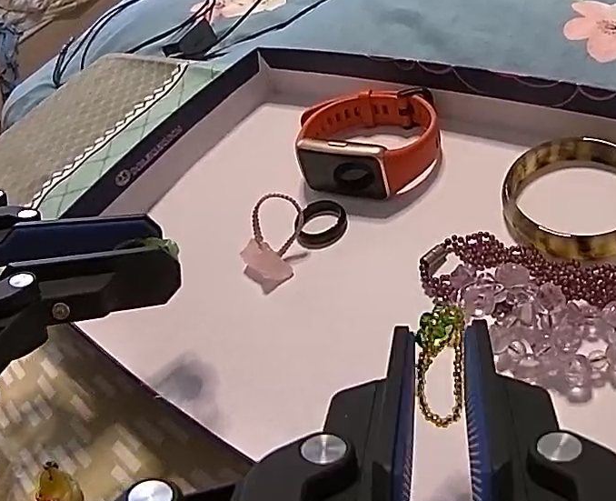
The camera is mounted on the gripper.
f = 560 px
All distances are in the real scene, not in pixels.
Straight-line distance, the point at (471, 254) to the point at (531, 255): 2 cm.
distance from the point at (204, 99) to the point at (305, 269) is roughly 13 cm
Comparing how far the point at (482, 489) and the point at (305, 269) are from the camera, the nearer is the point at (482, 489).
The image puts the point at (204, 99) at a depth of 30 cm.
